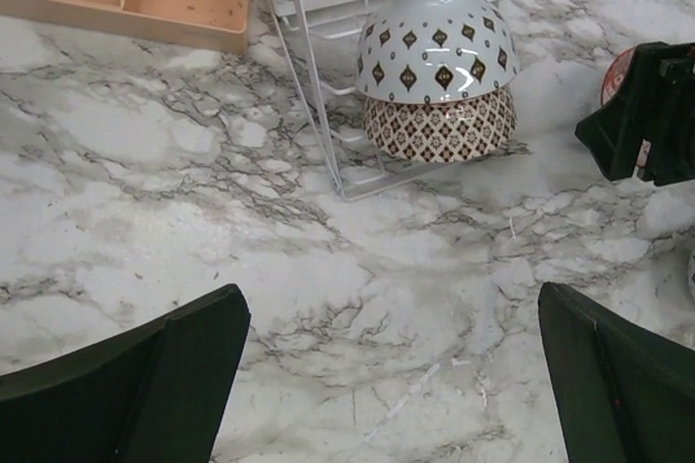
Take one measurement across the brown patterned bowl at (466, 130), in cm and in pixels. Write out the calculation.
Physical span: about 10.4 cm
Edge pixels: (367, 134), (515, 120)
Span in the image = sqrt((515 - 367)^2 + (134 - 120)^2) = 149 px
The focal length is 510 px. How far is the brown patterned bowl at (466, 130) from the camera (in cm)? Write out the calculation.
Depth = focal length * physical span / span in the image = 510 * 10.4 / 149 = 35.6 cm
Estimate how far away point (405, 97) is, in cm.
31.5
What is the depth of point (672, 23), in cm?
55.4
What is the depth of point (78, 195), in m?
0.375
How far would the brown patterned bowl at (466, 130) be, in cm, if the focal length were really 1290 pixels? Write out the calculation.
Depth = focal length * physical span / span in the image = 1290 * 10.4 / 149 = 90.0 cm
